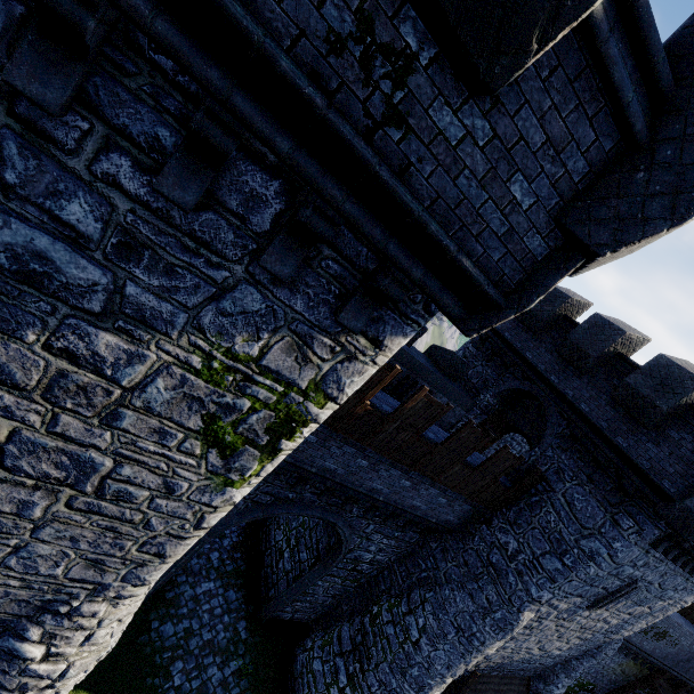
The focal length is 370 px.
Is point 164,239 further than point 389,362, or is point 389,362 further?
point 389,362

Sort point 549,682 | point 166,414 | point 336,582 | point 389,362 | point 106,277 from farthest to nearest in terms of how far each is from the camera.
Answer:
point 549,682, point 336,582, point 389,362, point 166,414, point 106,277

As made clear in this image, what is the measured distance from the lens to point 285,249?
3.42 m

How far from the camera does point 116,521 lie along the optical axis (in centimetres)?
520

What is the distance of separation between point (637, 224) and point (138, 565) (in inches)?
311

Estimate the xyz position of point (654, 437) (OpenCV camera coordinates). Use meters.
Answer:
(8.52, 2.51, 10.10)

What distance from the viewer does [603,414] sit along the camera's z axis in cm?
1130

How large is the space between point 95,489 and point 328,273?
4.16 m

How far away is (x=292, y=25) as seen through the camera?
229cm

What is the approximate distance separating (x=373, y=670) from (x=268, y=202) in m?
15.4

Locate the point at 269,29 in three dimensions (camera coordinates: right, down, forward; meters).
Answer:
(-0.48, -1.99, 2.28)

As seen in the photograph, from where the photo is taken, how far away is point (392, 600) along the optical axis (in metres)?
13.4

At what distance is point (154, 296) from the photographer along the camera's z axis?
3544 millimetres

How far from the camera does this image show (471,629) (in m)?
11.4

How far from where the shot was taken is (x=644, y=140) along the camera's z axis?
3068mm

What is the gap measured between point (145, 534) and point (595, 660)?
66.5 feet

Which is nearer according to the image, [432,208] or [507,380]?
[432,208]

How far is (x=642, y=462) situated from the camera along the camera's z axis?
10023 mm

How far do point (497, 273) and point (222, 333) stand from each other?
9.51 feet

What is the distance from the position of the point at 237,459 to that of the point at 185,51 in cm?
437

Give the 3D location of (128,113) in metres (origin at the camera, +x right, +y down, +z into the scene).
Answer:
(-1.64, -1.75, 2.75)

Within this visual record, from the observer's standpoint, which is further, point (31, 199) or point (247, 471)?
point (247, 471)

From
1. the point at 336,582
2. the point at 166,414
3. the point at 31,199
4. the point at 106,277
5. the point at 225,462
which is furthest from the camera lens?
the point at 336,582
